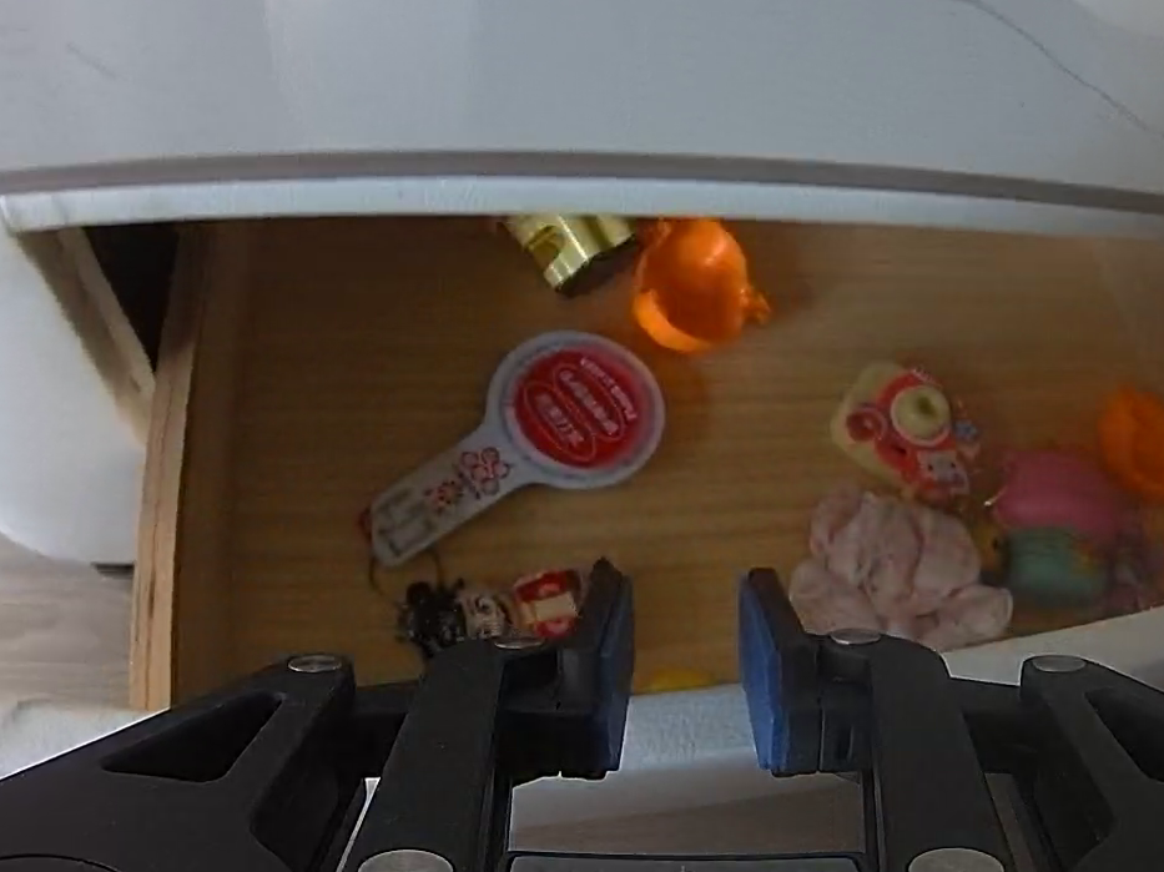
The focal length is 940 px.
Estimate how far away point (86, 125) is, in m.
0.151
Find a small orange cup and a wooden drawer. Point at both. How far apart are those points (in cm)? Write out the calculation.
Small orange cup: pixel (693, 282), depth ≈ 33.8 cm
Wooden drawer: pixel (326, 349), depth ≈ 31.1 cm
Gap in the image plane ≈ 13.1 cm
Depth gap = 33.8 − 31.1 = 2.7 cm
Total distance = √(gap in the image plane² + depth gap²) = √(13.1² + 2.7²) = 13.4 cm
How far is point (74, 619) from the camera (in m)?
0.446
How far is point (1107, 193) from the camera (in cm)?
20.9
